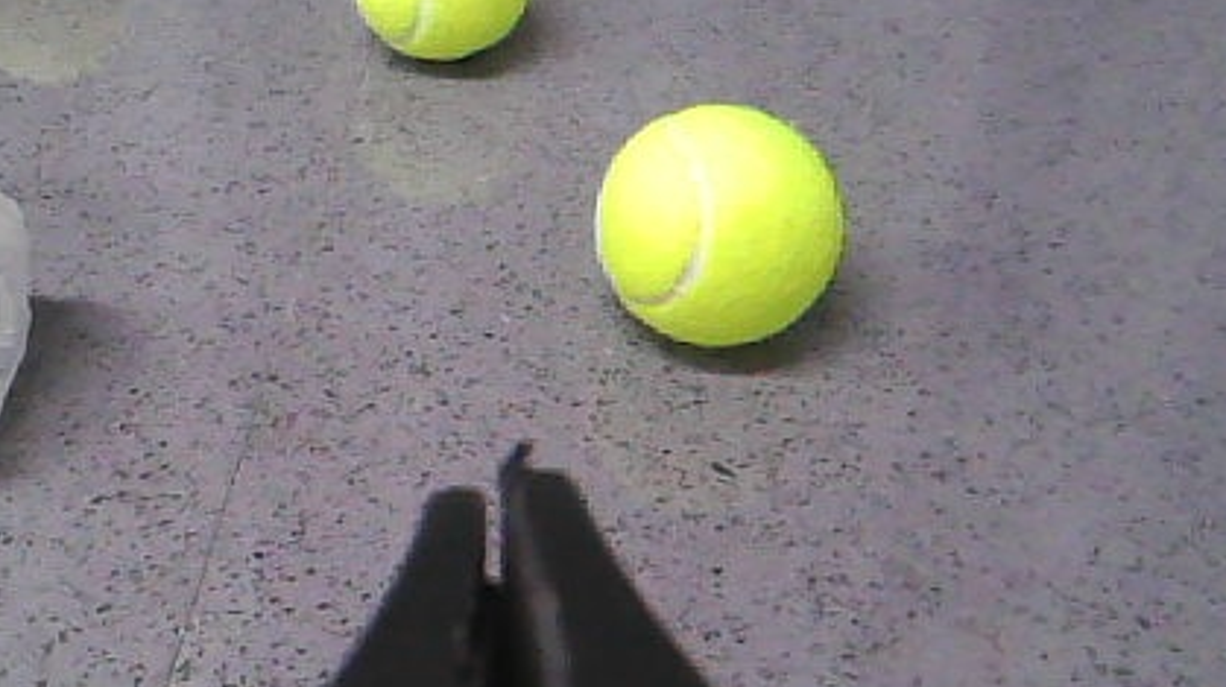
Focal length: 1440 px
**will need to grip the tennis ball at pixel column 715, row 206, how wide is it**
6.6 cm

